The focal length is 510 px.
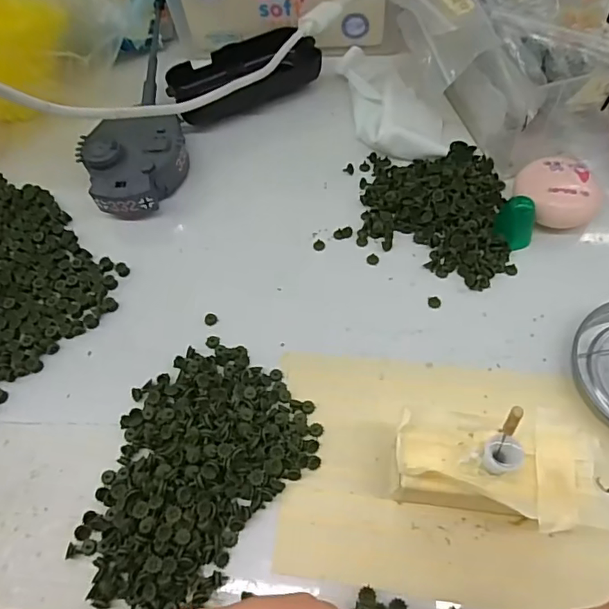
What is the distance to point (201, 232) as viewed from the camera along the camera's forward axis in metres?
0.33

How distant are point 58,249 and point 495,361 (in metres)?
0.27

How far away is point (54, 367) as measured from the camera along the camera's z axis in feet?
0.95

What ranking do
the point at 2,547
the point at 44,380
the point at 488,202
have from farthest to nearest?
the point at 488,202
the point at 44,380
the point at 2,547

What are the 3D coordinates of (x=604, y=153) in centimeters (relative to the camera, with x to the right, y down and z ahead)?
(19.1, -9.6, 32.7)

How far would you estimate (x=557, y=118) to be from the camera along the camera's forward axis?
0.34 metres

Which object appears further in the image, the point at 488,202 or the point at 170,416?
the point at 488,202

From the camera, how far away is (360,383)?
0.894ft

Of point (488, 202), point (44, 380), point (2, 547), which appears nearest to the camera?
point (2, 547)

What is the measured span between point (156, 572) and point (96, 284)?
0.17 meters

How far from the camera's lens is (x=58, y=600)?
9.05 inches

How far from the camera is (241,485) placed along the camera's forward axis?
24.5 centimetres

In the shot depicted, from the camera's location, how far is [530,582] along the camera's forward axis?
220mm

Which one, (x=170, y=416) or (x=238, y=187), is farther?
(x=238, y=187)

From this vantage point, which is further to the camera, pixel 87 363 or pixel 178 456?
pixel 87 363

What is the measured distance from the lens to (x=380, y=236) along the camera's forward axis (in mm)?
315

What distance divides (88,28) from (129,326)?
0.21 meters

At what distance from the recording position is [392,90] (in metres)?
0.36

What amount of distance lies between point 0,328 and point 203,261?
0.401ft

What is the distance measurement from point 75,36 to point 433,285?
0.928 feet

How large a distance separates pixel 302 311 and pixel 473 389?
102 millimetres

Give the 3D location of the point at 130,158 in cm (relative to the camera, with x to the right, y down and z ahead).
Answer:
(-11.2, -9.4, 32.9)

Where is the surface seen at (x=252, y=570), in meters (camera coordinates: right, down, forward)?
(-0.024, 0.120, 0.231)
